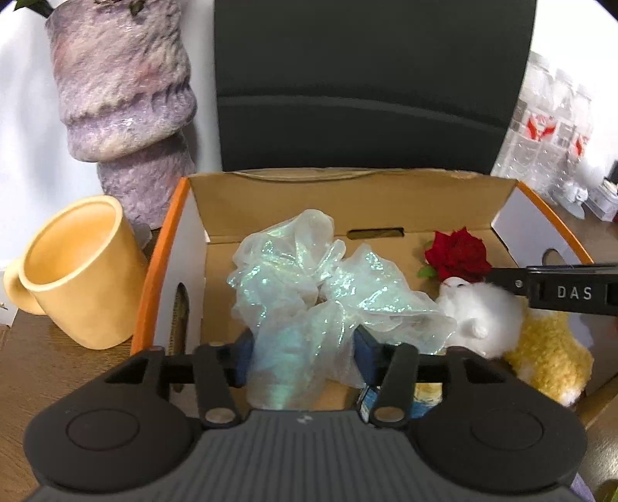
1. how much farther is the spot at (413,285) compared to the spot at (395,278)
Use a full sentence.
Along the optical axis, the spot at (413,285) is offset behind the spot at (395,278) by 0.065 metres.
2. At what distance from the camera does the spot at (143,321) appear? Use a full sentence.
In this image, the depth of the spot at (143,321) is roughly 0.113 metres.
3. Camera distance of the spot at (192,198)? Use a full sentence.
Along the camera's viewing axis, the spot at (192,198) is 0.200 metres out.
4. closest to cam between the spot at (143,63) and the spot at (243,236)? Use a full sentence.
Between the spot at (243,236) and the spot at (143,63), the nearer to the camera turns out to be the spot at (143,63).
5. Depth of the spot at (344,190) from the viewer? Use a full sentence.
The estimated depth of the spot at (344,190) from the camera is 0.223 metres.
